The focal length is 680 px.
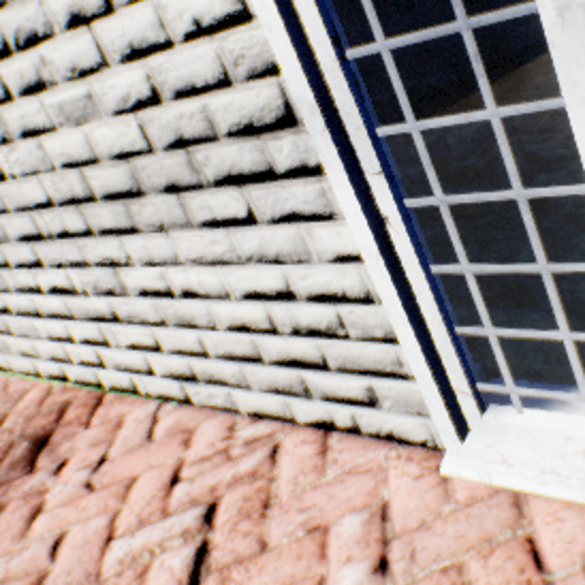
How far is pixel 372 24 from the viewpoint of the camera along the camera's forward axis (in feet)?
13.2

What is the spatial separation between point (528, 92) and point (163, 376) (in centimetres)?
282

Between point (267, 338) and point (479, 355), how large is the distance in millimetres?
633

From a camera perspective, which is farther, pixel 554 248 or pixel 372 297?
pixel 554 248

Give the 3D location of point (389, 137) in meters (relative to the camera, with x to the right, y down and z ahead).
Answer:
(0.65, -1.03, 4.37)

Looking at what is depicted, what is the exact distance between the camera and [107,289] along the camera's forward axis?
246 centimetres

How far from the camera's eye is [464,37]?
4276 millimetres

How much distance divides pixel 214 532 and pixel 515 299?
1136 millimetres

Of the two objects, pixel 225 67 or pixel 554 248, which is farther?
pixel 554 248

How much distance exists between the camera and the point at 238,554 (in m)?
1.99

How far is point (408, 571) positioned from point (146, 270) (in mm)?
1146

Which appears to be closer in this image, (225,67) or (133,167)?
(225,67)

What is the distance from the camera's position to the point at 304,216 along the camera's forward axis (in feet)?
5.26

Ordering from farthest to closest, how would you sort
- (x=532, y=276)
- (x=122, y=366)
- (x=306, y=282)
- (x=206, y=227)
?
(x=122, y=366)
(x=532, y=276)
(x=206, y=227)
(x=306, y=282)

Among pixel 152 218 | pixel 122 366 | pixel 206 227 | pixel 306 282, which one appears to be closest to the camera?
pixel 306 282

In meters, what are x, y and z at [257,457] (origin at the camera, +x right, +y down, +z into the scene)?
(-0.09, 0.50, 2.31)

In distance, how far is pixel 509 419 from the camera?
165cm

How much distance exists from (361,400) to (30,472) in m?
1.50

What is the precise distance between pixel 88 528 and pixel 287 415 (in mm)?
711

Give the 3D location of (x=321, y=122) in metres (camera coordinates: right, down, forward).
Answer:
(0.06, -0.35, 1.36)

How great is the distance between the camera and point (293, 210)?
1613mm

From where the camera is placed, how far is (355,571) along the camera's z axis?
1.76 m

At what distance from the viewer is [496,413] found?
1686mm
